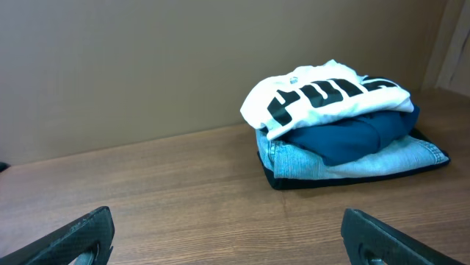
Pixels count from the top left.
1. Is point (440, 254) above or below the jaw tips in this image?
below
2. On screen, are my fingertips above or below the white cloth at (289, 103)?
below
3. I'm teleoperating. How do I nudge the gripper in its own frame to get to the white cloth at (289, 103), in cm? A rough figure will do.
8cm to the right / 4cm down / 26cm forward
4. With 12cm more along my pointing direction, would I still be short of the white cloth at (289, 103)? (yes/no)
yes
